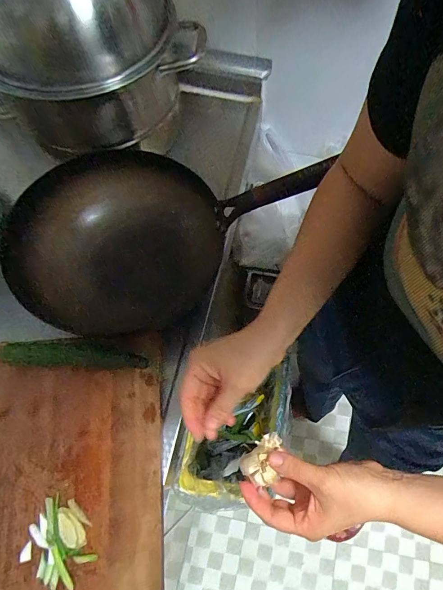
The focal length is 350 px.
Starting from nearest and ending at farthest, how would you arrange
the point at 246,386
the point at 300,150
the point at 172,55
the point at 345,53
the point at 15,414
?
the point at 246,386 → the point at 15,414 → the point at 172,55 → the point at 345,53 → the point at 300,150

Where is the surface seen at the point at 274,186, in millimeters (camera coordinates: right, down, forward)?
(82, -149, 512)

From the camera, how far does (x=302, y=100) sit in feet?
2.528

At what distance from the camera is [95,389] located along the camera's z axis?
494 millimetres

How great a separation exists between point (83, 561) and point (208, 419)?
0.253 m

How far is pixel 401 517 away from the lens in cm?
27.4

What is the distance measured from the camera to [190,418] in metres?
0.334

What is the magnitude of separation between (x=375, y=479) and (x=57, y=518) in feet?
1.233

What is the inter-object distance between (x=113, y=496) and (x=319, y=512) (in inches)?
10.79

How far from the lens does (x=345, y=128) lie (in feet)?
2.656

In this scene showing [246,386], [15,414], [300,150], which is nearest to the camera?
[246,386]

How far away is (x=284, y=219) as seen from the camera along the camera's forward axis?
804 mm

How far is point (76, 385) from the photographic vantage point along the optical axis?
1.634 ft

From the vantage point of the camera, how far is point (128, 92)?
1.785 ft

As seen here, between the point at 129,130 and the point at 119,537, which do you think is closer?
the point at 119,537

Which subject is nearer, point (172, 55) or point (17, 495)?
point (17, 495)

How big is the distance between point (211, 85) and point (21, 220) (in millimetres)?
435

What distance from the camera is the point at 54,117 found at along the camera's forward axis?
545mm

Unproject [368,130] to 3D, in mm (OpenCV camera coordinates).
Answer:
(149, -158, 348)

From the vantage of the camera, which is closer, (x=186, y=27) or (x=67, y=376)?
(x=67, y=376)

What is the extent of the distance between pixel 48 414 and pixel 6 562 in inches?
6.80

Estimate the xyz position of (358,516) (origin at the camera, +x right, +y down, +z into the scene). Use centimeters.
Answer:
(12.6, 20.2, 28.2)

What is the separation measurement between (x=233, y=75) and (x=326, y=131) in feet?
0.796
